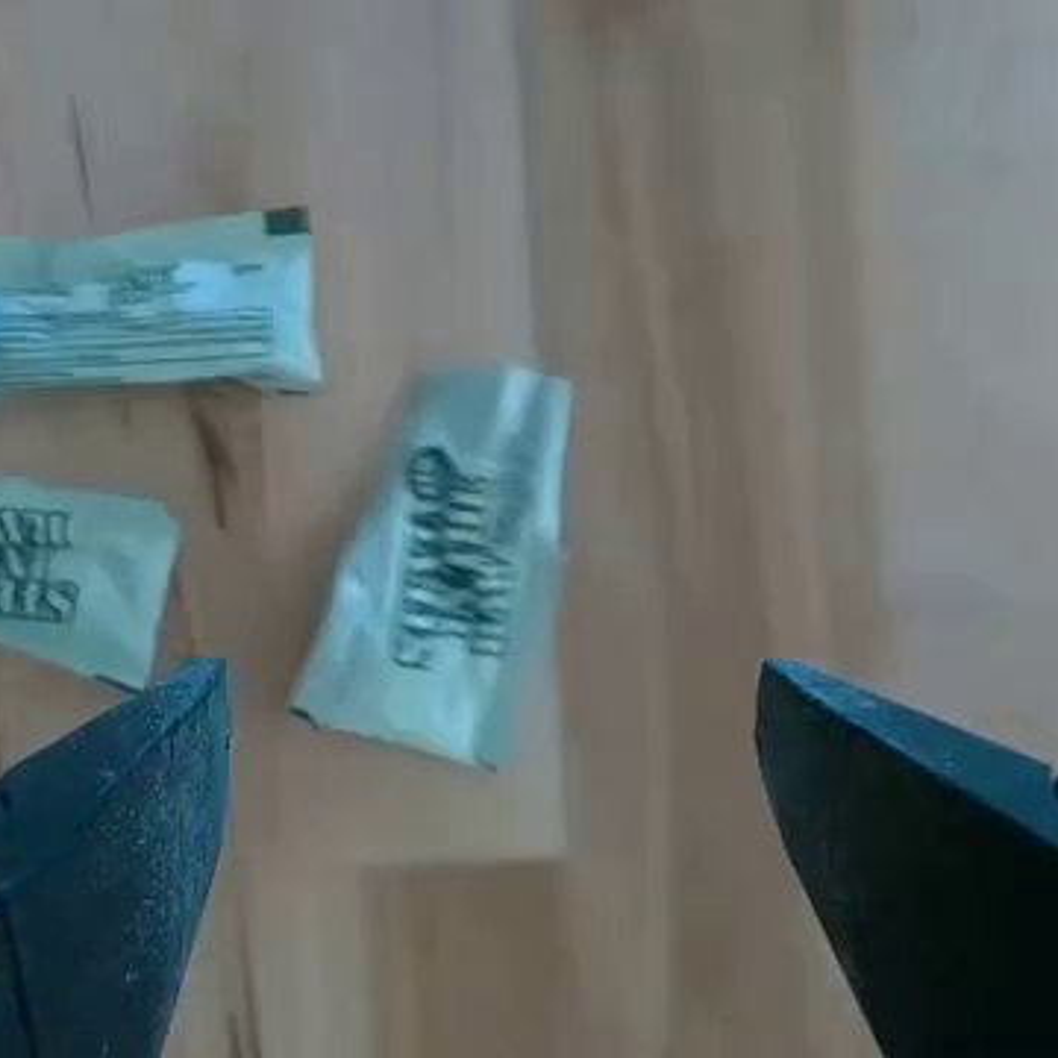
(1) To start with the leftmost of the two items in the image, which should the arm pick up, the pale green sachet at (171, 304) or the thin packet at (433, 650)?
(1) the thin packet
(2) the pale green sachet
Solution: 2
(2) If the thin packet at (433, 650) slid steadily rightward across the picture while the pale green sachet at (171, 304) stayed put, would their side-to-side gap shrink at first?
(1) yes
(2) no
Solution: 2
